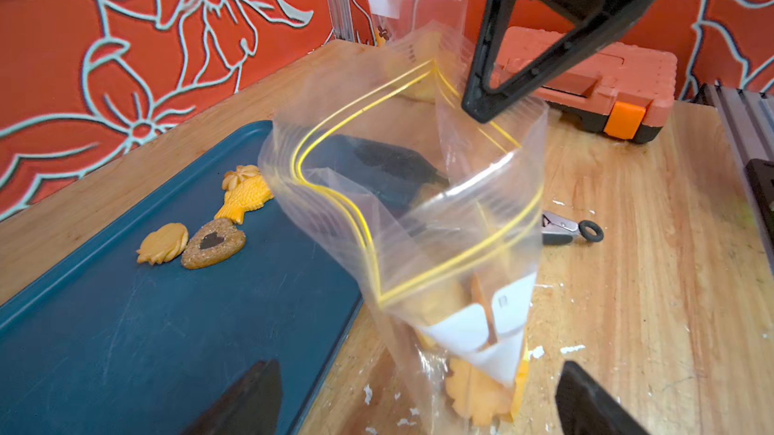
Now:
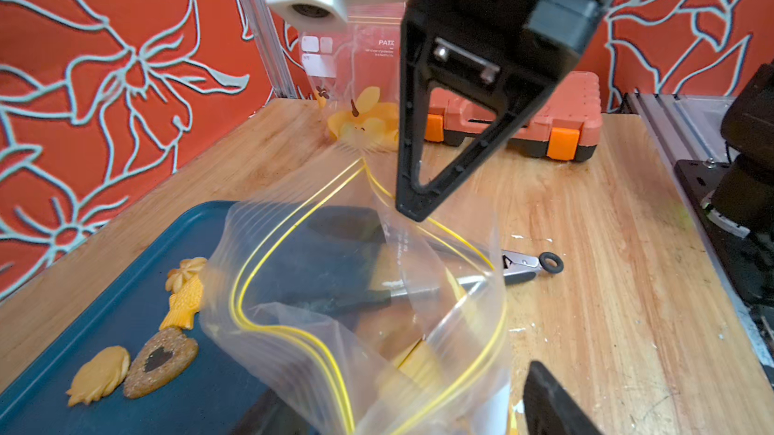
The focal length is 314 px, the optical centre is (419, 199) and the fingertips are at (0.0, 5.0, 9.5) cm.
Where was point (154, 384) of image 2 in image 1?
[207, 261]
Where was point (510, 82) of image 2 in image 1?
out of view
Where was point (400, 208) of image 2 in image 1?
[466, 106]
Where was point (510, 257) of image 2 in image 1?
[548, 216]
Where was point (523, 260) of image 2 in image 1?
[562, 223]
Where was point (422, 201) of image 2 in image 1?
[490, 102]
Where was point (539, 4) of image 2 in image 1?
out of view
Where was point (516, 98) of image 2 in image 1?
out of view
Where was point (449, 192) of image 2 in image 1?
[517, 97]
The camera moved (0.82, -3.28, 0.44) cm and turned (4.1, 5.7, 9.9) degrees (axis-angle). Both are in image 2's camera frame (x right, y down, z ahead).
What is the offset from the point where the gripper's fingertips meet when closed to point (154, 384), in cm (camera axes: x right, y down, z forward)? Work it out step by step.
Match in image 1: (207, 261)
Lens distortion: small, but non-square pixels can throw off triangulation
Depth ≈ 24.4 cm
Right of the camera ≈ -20.7 cm
Down from the camera ≈ 13.6 cm
Offset = (right, down, depth) - fingertips = (-20.7, 13.6, 24.4) - (0.0, 5.0, 9.5) = (-20.7, 8.6, 14.9) cm
Would closing now pinch that exact spot? no
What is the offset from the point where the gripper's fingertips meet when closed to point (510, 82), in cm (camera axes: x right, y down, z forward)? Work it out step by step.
Match in image 1: out of view, so can't triangulate
Depth ≈ 13.0 cm
Right of the camera ≈ 3.7 cm
Down from the camera ≈ -4.5 cm
Offset = (right, down, depth) - fingertips = (3.7, -4.5, 13.0) - (0.0, 5.0, 9.5) = (3.7, -9.5, 3.5) cm
Would closing now pinch that exact spot? no
